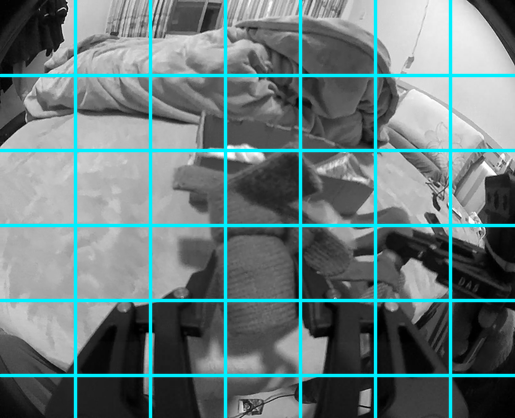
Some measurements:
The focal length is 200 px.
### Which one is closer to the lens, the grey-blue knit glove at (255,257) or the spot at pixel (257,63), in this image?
The grey-blue knit glove at (255,257) sits closer.

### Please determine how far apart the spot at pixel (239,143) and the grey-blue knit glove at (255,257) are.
Just about 236mm.

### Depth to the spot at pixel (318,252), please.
It's about 122mm away.

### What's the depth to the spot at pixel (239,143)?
The camera is 295mm from the spot at pixel (239,143).

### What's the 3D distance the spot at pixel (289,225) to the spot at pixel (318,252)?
Approximately 31mm.

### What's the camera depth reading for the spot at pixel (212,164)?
It's roughly 180mm from the lens.

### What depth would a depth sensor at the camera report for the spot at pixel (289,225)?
Looks like 112mm.

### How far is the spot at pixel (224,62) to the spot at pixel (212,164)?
Roughly 295mm.

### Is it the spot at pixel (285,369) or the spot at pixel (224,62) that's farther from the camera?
The spot at pixel (224,62) is deeper.

